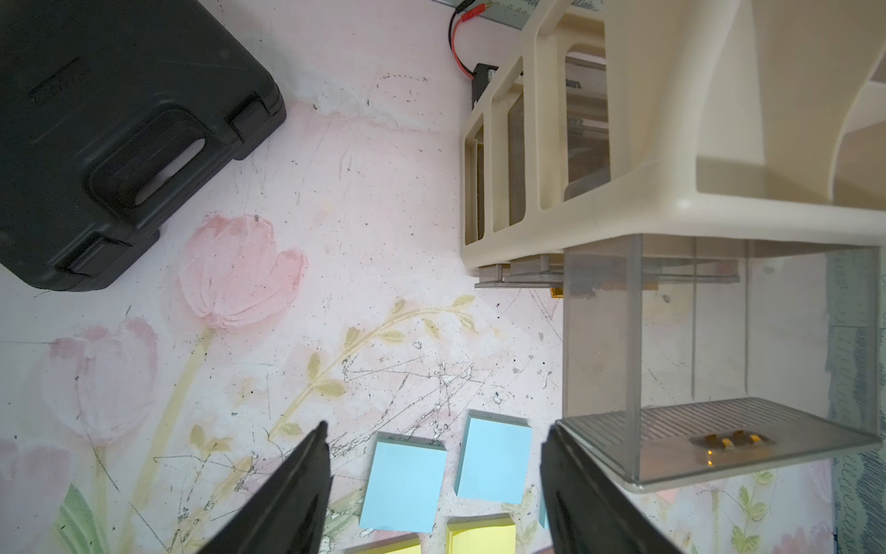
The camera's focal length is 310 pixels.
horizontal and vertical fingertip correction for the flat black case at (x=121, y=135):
Left 24 cm; up 7 cm.
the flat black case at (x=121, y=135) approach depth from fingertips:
19 cm.
